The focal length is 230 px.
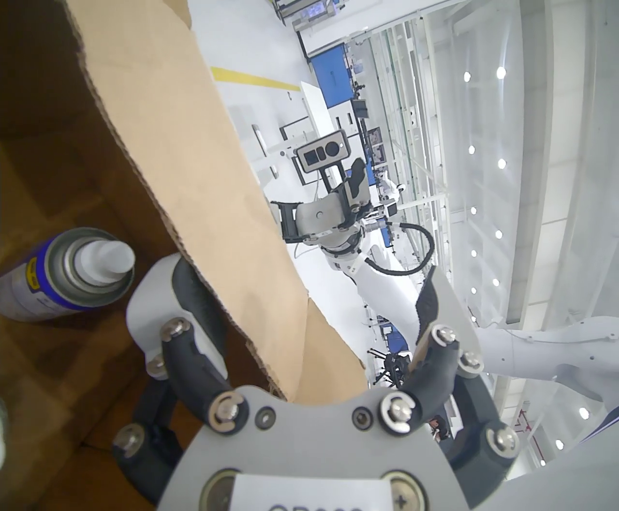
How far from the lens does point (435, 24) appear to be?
4643 millimetres

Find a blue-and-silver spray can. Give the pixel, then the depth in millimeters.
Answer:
(62, 279), 99 millimeters

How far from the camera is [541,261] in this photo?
4.805 metres

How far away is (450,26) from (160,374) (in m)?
7.464

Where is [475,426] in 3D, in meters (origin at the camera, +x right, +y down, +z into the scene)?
(0.048, 0.052, 0.066)

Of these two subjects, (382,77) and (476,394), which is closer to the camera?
(476,394)

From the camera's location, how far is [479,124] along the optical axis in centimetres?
516.2

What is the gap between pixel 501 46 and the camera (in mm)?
3852

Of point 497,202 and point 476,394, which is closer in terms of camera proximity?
point 476,394

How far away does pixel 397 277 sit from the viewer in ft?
1.262

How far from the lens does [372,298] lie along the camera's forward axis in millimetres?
398

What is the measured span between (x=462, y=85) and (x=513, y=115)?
1578 mm

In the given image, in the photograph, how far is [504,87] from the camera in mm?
4223

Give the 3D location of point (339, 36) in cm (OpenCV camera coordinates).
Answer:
(47.4, -445.0, 445.1)

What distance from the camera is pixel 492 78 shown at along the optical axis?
4363mm

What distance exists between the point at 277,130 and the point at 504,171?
206.77 inches

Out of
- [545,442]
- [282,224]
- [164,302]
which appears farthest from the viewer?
[545,442]

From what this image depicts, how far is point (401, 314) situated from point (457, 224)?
7.405 metres
